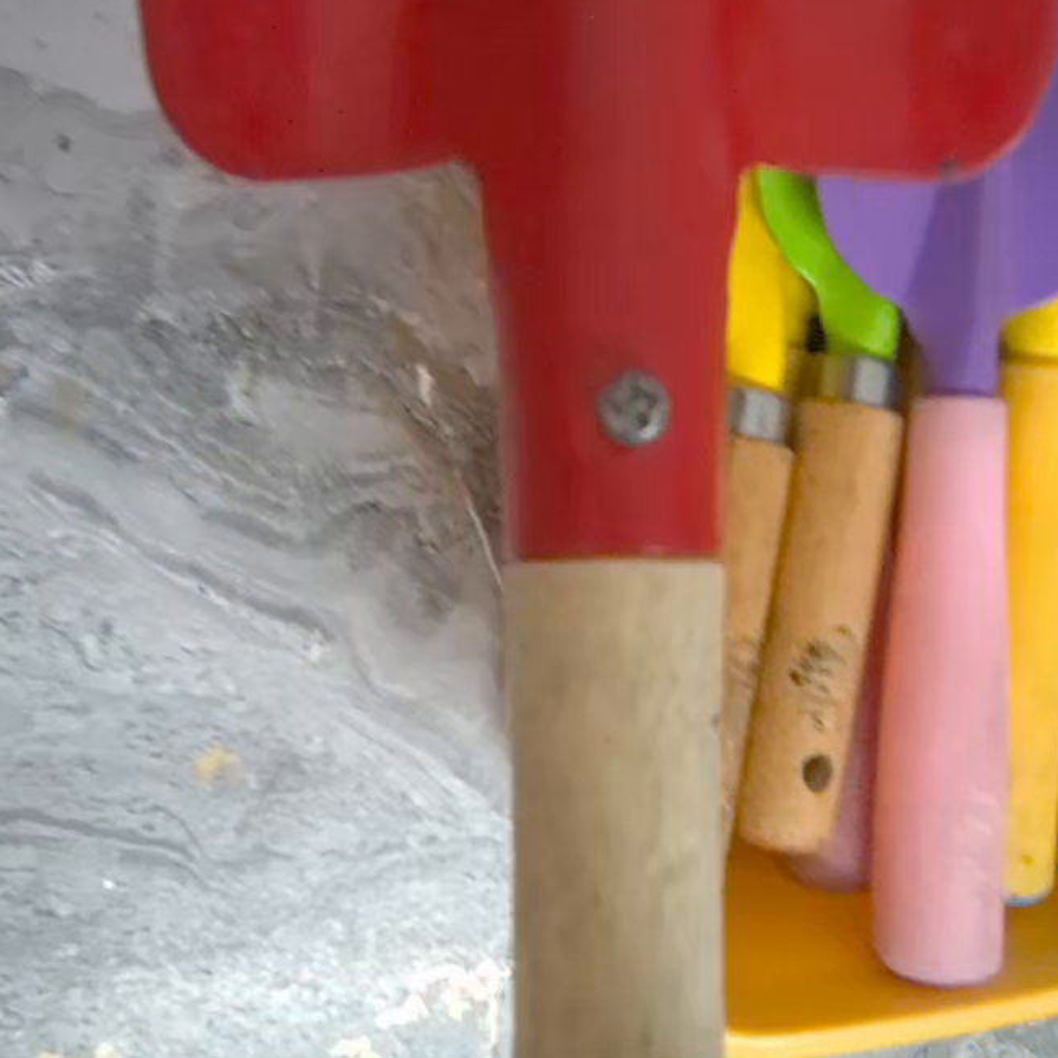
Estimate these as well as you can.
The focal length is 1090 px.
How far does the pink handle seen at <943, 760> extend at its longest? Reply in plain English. It's about 102 mm long.
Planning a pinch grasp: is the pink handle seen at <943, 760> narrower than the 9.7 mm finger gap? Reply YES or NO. NO
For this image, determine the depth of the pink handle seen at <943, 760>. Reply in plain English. Estimated at 200 mm.
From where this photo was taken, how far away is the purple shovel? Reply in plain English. Around 189 mm.
